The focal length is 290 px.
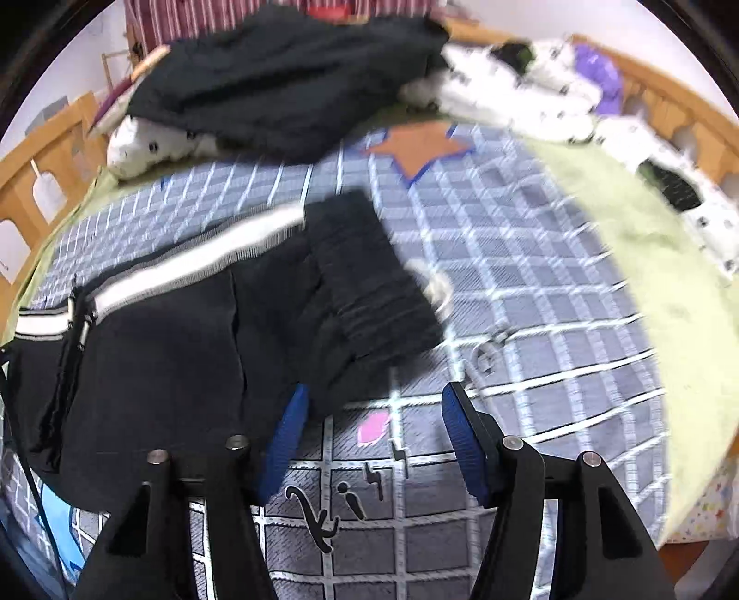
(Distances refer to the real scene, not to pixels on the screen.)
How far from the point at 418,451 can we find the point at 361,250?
143 mm

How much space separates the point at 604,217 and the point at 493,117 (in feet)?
1.112

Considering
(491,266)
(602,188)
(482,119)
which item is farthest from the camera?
(482,119)

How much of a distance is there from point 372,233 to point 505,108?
1.805 ft

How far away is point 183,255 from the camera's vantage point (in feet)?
0.796

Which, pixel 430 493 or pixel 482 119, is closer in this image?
pixel 430 493

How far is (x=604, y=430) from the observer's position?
14.9 cm

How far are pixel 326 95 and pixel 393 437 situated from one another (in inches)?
16.96

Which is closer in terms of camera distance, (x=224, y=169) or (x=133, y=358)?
(x=133, y=358)

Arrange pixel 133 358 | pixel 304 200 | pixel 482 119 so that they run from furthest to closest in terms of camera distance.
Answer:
pixel 482 119
pixel 304 200
pixel 133 358

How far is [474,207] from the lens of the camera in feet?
0.974

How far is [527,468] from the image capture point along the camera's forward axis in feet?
0.201

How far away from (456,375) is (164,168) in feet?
2.359

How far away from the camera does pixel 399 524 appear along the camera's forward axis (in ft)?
0.441

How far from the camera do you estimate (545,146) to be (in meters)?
0.436

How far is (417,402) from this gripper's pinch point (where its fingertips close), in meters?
0.060

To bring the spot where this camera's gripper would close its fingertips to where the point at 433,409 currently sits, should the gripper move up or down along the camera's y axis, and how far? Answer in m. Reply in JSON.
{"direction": "down", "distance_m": 0.025}

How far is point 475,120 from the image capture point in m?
0.476

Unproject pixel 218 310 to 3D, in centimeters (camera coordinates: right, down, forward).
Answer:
(-12.2, -0.3, 19.9)

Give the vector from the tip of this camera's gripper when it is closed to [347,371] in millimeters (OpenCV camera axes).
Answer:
(-18, -1, 46)

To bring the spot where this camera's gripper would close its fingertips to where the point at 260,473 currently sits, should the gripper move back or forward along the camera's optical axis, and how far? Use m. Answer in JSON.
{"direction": "back", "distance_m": 0.064}

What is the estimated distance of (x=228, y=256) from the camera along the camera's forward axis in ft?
0.750

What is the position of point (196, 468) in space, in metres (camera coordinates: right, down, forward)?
(-0.052, 0.045, 0.063)

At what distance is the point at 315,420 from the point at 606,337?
25.0 centimetres

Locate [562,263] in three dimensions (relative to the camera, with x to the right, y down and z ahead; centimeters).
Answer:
(19.1, -5.2, 24.2)

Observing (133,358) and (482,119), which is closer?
(133,358)

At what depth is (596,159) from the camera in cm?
43.9
